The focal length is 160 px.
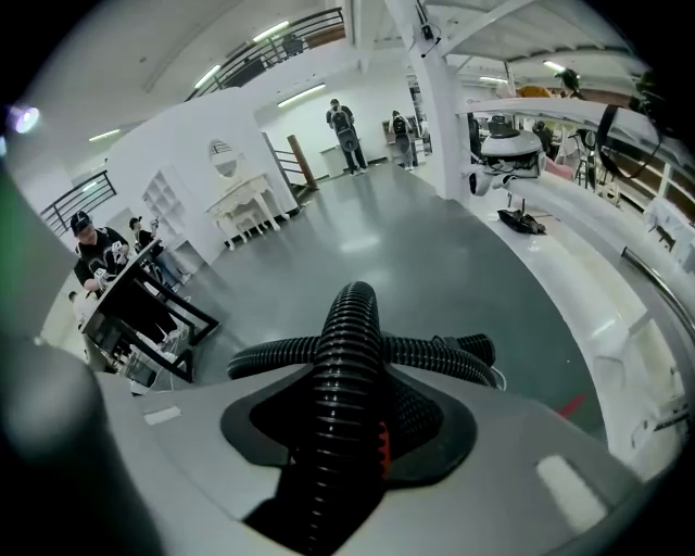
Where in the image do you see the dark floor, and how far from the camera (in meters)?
(434, 272), 0.762 meters

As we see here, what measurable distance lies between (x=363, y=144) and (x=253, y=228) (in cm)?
351.3

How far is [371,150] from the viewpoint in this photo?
363.9 cm

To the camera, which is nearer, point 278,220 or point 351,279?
point 351,279

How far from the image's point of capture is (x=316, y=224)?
1.76m

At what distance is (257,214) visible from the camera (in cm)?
218.1

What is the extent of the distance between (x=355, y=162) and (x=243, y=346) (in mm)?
4031

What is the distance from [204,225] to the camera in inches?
89.43

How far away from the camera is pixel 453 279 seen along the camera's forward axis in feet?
2.27

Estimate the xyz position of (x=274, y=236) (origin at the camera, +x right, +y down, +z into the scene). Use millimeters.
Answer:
(-962, -608, 2006)

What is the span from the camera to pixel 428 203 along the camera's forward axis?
1284 mm

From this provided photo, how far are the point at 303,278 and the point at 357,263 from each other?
387 mm

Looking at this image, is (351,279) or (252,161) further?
(252,161)

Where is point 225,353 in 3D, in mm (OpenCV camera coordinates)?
(-765, 445, 842)

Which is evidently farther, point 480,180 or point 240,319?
point 240,319

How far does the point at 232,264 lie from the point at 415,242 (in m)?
2.12

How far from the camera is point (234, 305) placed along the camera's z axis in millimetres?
1185

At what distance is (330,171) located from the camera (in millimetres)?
3757
